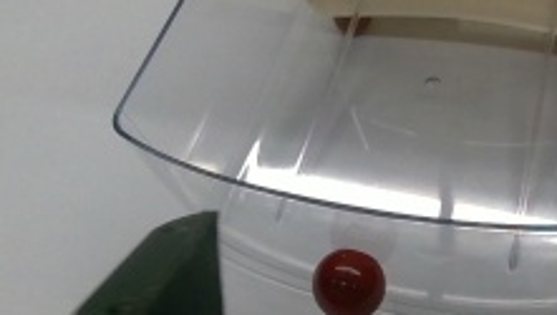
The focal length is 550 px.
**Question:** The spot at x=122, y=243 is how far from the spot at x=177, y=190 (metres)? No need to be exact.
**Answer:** About 0.03 m, straight-line.

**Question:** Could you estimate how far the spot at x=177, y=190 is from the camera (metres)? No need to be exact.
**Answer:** 0.21 m from the camera.

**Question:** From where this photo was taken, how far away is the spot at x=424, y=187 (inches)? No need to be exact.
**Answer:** 7 in from the camera.

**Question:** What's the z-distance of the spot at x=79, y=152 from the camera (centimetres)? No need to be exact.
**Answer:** Depth: 23 cm.

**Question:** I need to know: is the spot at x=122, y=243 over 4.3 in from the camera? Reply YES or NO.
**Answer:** YES.

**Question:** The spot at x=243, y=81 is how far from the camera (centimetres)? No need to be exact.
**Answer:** Estimated at 24 cm.

